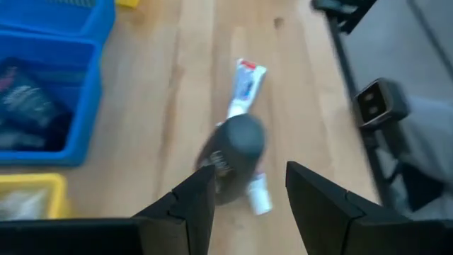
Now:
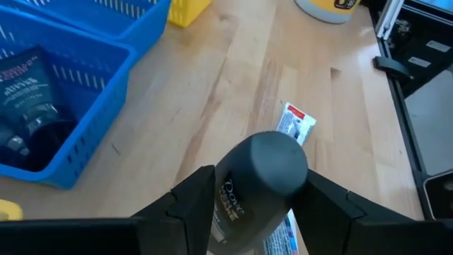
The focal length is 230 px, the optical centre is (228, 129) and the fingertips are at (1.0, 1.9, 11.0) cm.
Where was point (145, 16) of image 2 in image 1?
[97, 9]
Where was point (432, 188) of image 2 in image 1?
[360, 101]
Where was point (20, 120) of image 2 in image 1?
[28, 120]
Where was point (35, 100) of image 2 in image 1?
[35, 102]
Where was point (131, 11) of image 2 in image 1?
[81, 1]
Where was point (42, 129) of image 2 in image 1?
[49, 122]
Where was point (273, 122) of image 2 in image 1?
[231, 78]
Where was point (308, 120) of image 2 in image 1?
[259, 69]
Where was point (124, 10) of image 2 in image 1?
[73, 1]
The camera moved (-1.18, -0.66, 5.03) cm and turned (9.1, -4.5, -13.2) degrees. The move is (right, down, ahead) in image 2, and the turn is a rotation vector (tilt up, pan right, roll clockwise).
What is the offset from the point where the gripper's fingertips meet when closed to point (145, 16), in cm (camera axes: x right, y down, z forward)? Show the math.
Match in image 1: (97, 9)
Lens distortion: small, but the shift is too small to rely on once the turn is undone
Depth by eye ≈ 20.1 cm
Right of the camera = (x − centre x) × depth ÷ focal length = (145 − 228) × 20.1 ÷ 230 = -7.3 cm
Down from the camera = (y − centre y) × depth ÷ focal length = (16 − 129) × 20.1 ÷ 230 = -9.9 cm
From the fingertips = (right, down, depth) − fingertips = (-7.3, -9.9, 20.1) − (1.0, 1.9, 11.0) = (-8.3, -11.8, 9.1) cm
Between the fingers? no
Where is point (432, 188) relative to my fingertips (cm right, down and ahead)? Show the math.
Match in image 1: (360, 101)
Lens distortion: small
With the camera's turn undone = (360, 101) rotated by (-9.1, 4.5, 13.2) degrees = (384, 172)
Parallax in x = 384 − 432 = -48 px
Pixels from centre = 384 − 228 = 156 px
Depth = (focal length × move right − pixels from centre × move ahead) ÷ parallax = (230 × (-1.18) − 156 × 5.03) ÷ (-48) = (-271.4 − 784.68) ÷ (-48) = -1056.08 ÷ (-48) = 22.0 cm
Right of the camera ≈ 19.8 cm
Down from the camera ≈ 5.7 cm
From the fingertips = (right, down, depth) − fingertips = (19.8, 5.7, 22.0) − (1.0, 1.9, 11.0) = (18.8, 3.8, 11.0) cm
Between the fingers? no
